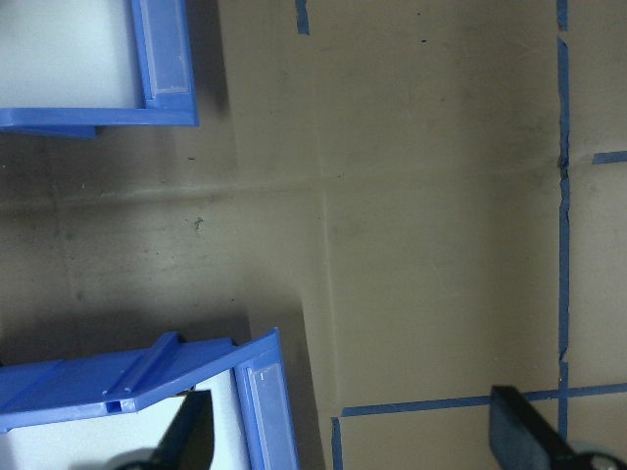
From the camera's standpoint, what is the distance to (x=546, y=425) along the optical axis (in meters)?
0.120

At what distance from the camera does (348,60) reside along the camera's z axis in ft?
1.362

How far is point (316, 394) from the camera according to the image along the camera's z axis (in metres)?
0.466

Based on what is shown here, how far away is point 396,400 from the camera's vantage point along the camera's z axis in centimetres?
46.8

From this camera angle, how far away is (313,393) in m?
0.466

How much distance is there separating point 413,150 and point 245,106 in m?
0.163

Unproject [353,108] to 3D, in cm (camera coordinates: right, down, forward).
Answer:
(3.3, -11.7, 42.2)

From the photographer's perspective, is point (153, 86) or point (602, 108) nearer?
point (153, 86)

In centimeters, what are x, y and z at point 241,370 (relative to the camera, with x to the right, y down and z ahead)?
(-6.6, 11.8, 39.2)

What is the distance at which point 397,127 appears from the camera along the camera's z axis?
1.395 ft

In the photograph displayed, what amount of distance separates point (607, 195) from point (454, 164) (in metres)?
0.154

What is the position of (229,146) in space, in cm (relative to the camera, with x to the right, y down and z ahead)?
(-8.2, -8.3, 42.5)

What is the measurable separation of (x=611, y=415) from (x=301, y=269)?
1.188 feet

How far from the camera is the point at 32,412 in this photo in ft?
1.043

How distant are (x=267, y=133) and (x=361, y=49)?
0.115 meters

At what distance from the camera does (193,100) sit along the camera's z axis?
1.215ft

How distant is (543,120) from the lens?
0.426 metres

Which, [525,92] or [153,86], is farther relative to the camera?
[525,92]

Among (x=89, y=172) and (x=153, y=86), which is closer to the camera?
(x=153, y=86)

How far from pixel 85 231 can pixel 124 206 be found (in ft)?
0.152

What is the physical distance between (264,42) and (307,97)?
0.062m
